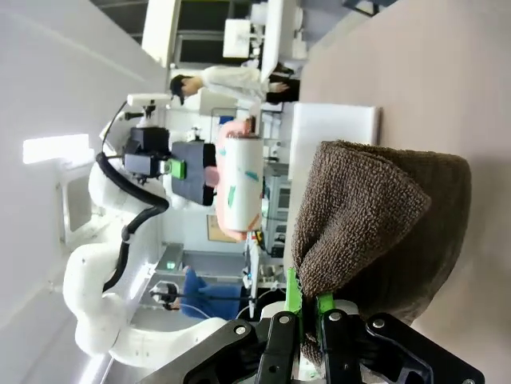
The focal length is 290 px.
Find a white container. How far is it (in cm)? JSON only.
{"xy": [242, 175], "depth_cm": 29.4}
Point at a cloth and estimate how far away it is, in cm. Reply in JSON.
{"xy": [382, 220], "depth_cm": 10.8}
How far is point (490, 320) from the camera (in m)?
0.13
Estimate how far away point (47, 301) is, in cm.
192.1
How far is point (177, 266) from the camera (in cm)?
511.1
